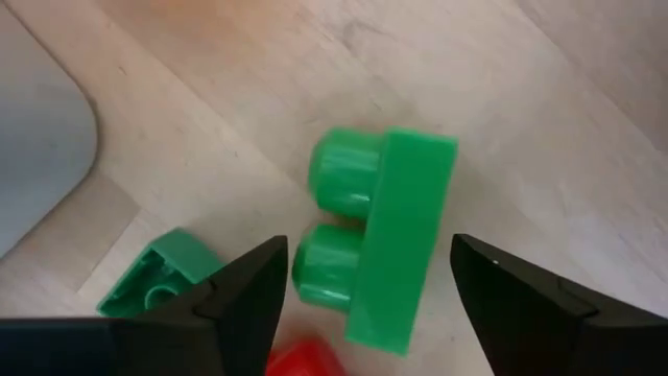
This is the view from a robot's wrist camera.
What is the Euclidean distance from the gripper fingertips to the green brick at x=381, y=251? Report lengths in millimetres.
17 millimetres
